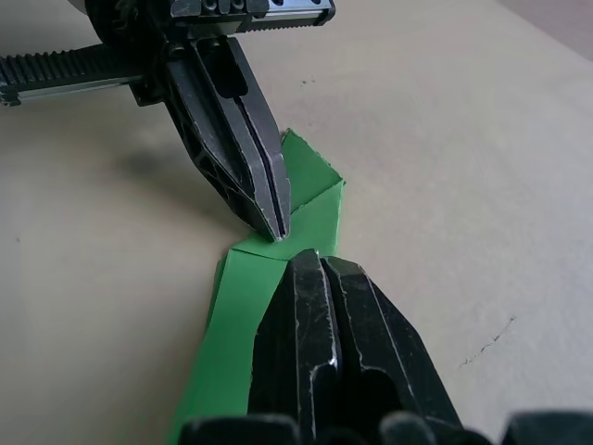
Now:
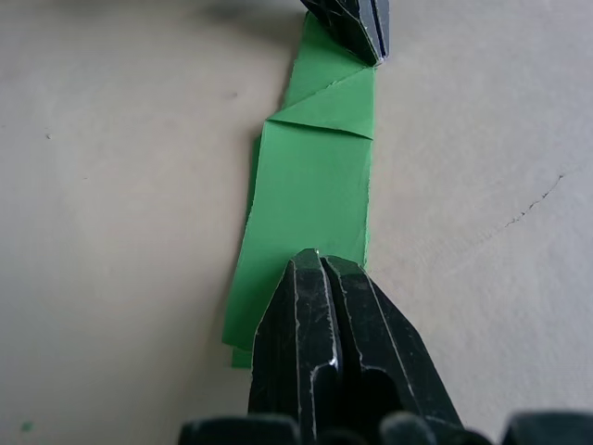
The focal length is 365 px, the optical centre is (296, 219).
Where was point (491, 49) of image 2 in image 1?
[452, 187]
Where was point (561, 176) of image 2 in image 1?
[512, 319]
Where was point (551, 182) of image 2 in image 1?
[503, 324]
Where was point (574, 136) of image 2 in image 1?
[524, 279]
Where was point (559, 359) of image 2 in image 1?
out of view
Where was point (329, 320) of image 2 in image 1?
on the gripper
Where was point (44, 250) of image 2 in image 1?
out of view
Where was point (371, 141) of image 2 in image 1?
hidden
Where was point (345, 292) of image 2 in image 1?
on the gripper
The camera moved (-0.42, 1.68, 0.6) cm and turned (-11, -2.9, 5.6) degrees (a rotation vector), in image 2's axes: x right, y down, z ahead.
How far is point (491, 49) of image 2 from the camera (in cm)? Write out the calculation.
Same point in image 1: (452, 187)
Lens distortion: small
Corrected for the turn = (452, 187) rotated by (11, 2.9, -5.6) degrees = (474, 95)
Disparity in y = 95 - 49 = 46 px
Pixels from centre = 95 - 219 = -124 px
Depth = (focal length × move down - pixels from centre × move ahead) / disparity = (365 × 1.68 - (-124) × 0.6) / 46 = (613.2 - (-74.4)) / 46 = 687.6 / 46 = 14.9 cm
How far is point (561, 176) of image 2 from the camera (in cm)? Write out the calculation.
Same point in image 1: (512, 319)
Lens distortion: small
Corrected for the turn = (512, 319) rotated by (11, 2.9, -5.6) degrees = (537, 226)
Disparity in y = 226 - 176 = 50 px
Pixels from centre = 226 - 219 = 7 px
Depth = (focal length × move down - pixels from centre × move ahead) / disparity = (365 × 1.68 - 7 × 0.6) / 50 = (613.2 - 4.2) / 50 = 609 / 50 = 12.2 cm
